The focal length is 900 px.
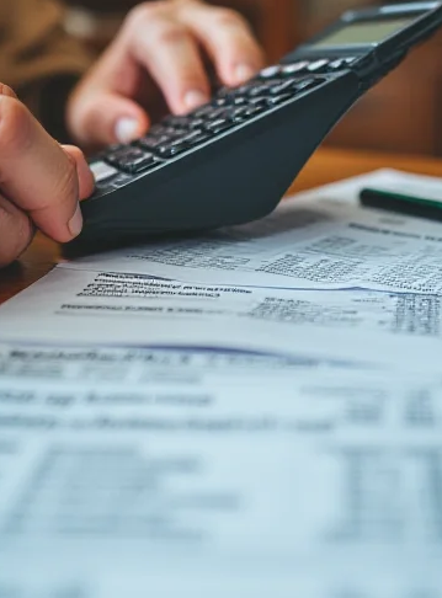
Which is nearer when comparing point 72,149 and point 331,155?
point 72,149

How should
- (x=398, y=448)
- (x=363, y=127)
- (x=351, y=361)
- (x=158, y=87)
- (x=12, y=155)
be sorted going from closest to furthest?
1. (x=398, y=448)
2. (x=351, y=361)
3. (x=12, y=155)
4. (x=158, y=87)
5. (x=363, y=127)

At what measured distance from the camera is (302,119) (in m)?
0.39

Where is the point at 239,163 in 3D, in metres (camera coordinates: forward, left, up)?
(0.39, -0.01, 0.06)

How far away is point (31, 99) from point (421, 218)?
0.38 meters

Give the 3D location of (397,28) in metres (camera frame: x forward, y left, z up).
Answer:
(0.43, -0.09, 0.13)

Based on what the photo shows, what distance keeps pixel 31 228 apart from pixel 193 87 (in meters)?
0.22

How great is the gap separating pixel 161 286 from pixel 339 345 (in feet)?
0.29

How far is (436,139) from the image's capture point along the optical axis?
6.15 feet

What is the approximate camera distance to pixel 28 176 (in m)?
0.32

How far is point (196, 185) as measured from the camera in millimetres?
380

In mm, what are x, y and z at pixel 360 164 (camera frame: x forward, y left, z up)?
(649, -102, 98)

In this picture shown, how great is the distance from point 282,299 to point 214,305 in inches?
1.0

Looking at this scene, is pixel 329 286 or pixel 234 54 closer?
pixel 329 286

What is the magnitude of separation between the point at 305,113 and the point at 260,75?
0.09 m

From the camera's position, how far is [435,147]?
1871 millimetres

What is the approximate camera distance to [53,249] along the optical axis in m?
0.40

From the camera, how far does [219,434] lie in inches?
8.3

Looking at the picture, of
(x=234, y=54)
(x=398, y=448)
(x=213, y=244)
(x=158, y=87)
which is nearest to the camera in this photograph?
(x=398, y=448)

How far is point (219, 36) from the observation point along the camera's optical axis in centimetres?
58

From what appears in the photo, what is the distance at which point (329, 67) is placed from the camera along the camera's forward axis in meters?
0.42

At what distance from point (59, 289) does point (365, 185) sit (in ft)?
0.89

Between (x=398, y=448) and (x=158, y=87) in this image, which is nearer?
(x=398, y=448)
